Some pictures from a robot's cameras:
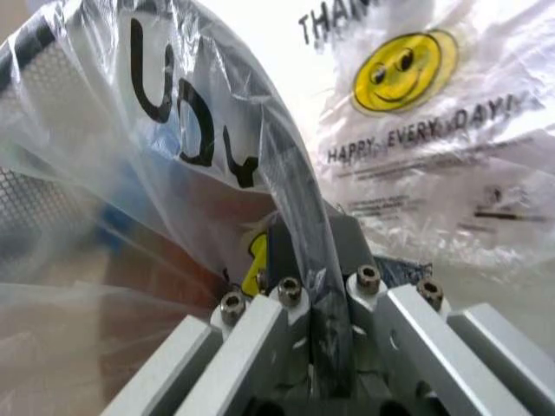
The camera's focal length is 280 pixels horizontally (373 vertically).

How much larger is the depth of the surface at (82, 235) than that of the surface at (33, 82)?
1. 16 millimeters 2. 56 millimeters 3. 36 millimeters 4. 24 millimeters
3

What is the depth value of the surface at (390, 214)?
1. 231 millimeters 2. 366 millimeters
2

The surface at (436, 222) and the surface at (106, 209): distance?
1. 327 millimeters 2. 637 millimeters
1

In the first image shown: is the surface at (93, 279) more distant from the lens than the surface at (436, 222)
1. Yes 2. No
2

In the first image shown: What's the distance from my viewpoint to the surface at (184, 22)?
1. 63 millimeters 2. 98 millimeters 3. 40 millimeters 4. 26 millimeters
2

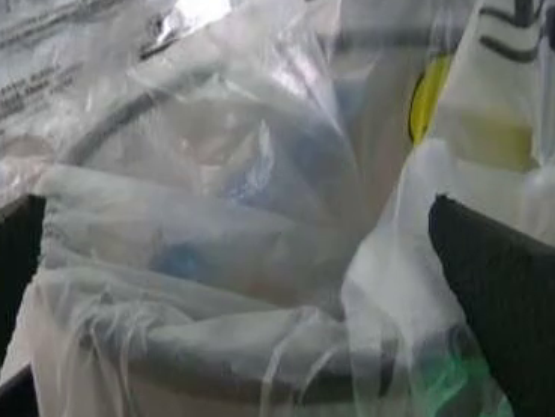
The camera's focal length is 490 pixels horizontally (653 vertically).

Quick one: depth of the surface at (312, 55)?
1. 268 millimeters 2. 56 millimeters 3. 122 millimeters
1

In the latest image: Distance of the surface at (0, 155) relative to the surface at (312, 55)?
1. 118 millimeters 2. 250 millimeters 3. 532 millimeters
2

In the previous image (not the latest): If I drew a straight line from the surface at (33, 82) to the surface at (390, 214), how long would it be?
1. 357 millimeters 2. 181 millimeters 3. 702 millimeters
1

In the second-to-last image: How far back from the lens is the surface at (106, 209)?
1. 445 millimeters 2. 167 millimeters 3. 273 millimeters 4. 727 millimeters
2

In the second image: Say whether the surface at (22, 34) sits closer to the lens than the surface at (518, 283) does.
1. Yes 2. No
2

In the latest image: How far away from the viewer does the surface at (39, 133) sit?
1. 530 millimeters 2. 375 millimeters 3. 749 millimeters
2

